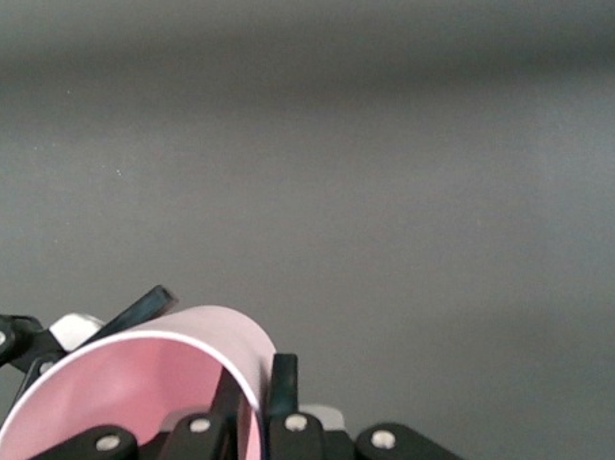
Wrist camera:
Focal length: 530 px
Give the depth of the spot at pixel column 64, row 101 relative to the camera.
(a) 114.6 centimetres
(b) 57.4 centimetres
(b)
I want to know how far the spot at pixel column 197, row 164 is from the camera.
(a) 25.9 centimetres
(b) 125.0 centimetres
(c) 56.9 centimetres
(c)
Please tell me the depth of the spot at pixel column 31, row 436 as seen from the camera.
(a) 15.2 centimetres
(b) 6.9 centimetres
(a)
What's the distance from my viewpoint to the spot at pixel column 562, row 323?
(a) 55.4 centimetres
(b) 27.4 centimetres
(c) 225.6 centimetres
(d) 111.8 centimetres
(a)
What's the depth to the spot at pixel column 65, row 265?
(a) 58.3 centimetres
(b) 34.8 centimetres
(a)
